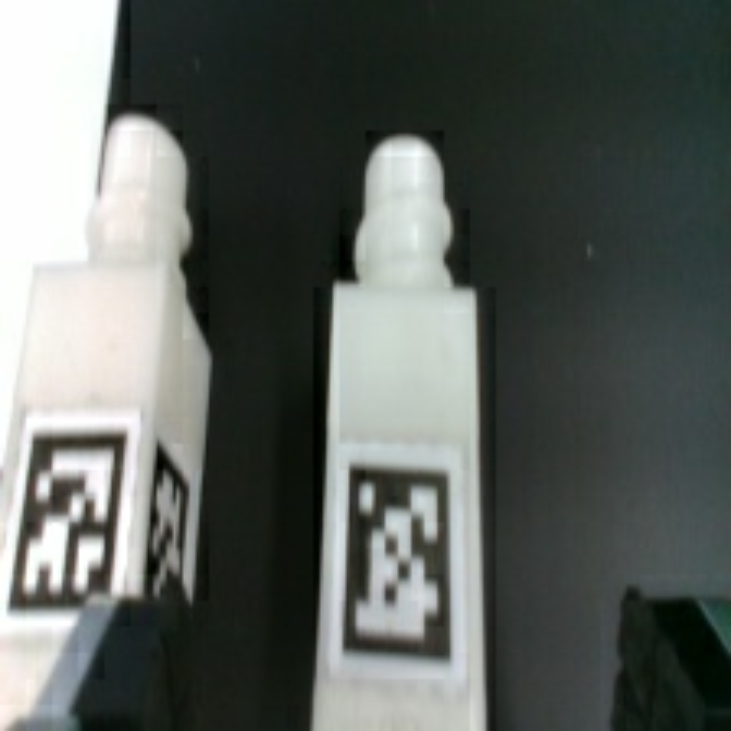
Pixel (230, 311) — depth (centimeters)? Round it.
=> 14 centimeters
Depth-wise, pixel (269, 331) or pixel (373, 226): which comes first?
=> Pixel (373, 226)
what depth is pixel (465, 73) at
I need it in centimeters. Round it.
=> 16 centimeters
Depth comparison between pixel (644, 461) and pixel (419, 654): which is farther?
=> Pixel (644, 461)
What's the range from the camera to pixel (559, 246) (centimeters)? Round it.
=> 15 centimeters
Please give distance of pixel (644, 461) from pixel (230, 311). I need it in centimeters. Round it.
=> 11 centimeters
